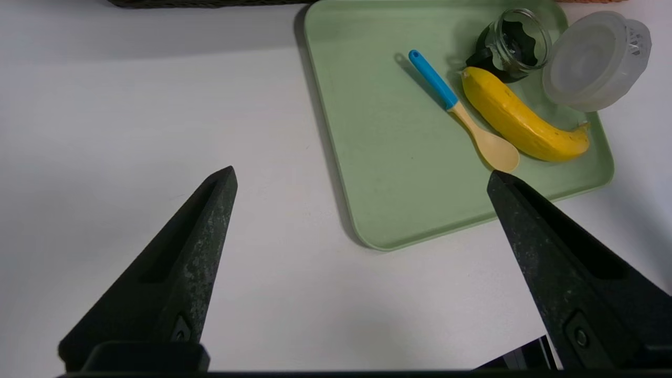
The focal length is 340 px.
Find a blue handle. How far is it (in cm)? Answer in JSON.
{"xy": [416, 58], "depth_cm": 36.1}
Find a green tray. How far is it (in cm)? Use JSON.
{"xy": [413, 171], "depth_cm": 36.0}
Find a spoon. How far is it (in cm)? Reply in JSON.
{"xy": [497, 151], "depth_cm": 38.9}
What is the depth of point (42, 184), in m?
0.261
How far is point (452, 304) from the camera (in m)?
0.348
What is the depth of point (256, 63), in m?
0.332
